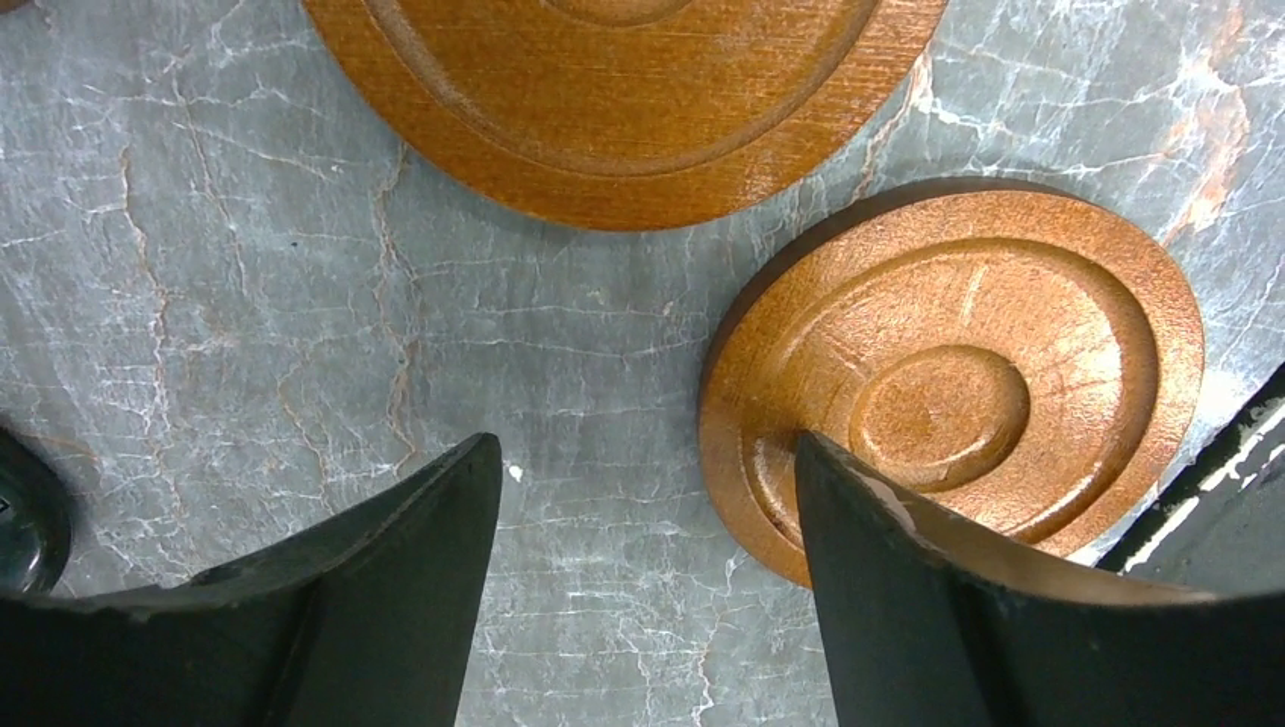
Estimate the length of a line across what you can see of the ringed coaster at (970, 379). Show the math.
Physical size ≈ 10.7 cm
Opposite edges: (701, 410), (1202, 352)
Size in pixels = √((1202 - 701)² + (410 - 352)²) = 504 px
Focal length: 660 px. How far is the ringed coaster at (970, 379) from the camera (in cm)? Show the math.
Distance from the camera = focal length · physical size / size in pixels = 660 · 10.7 / 504 = 14.0 cm
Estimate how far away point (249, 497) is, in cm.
17.0
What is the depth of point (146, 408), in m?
0.157
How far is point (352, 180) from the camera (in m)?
0.131
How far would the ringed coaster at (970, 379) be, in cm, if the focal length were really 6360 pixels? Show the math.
Distance from the camera = focal length · physical size / size in pixels = 6360 · 10.7 / 504 = 135.0 cm
